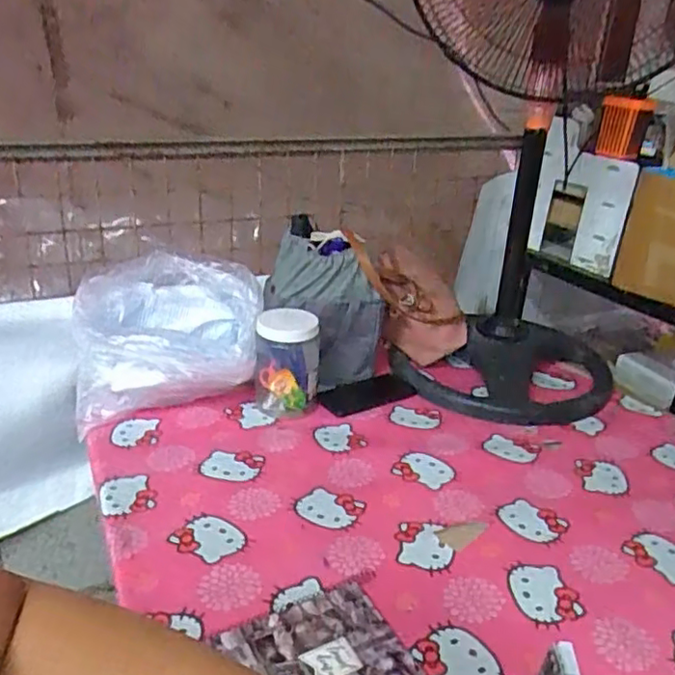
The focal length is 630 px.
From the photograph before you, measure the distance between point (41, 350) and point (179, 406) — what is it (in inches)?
9.60

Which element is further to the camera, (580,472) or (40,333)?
(40,333)

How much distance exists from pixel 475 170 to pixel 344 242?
403 mm

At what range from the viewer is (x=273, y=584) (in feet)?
2.251

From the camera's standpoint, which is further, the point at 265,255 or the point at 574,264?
the point at 574,264

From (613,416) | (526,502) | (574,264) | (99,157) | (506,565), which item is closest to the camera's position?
(506,565)

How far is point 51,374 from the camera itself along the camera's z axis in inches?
40.70

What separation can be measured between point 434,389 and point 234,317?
14.36 inches

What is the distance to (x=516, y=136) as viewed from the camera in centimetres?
130.6

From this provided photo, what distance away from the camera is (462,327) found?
113.0cm

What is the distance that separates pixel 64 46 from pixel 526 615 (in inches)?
46.81

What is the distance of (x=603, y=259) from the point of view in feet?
4.021

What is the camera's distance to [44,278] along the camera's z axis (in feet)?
3.275

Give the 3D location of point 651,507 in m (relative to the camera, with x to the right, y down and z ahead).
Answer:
(0.418, 0.227, 0.842)

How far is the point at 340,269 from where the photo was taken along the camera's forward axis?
1.053m

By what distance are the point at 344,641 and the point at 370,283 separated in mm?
595

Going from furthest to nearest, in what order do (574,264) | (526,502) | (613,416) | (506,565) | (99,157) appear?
(574,264) > (613,416) > (99,157) > (526,502) > (506,565)

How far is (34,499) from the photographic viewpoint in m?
1.054

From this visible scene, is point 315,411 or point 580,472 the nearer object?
point 580,472

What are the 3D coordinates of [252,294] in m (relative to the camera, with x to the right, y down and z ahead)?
(-0.136, -0.069, 1.010)

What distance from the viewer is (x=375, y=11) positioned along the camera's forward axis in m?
1.218

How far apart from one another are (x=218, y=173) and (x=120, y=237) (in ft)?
0.629

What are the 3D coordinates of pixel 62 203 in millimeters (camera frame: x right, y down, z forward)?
(-426, -207, 978)
